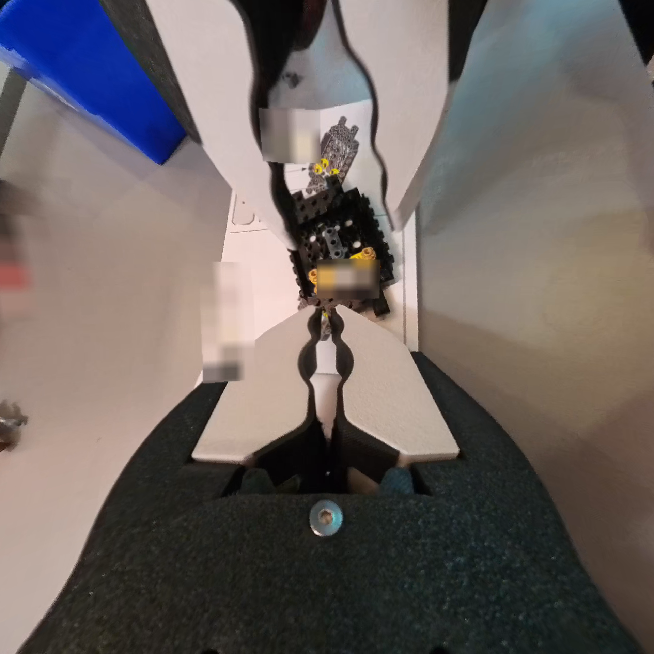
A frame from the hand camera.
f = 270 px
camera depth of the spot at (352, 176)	179 mm
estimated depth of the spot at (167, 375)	181 mm
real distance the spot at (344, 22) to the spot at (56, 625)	138 mm
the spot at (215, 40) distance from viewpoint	77 mm
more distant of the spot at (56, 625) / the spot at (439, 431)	the spot at (439, 431)
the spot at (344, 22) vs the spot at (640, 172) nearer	the spot at (344, 22)
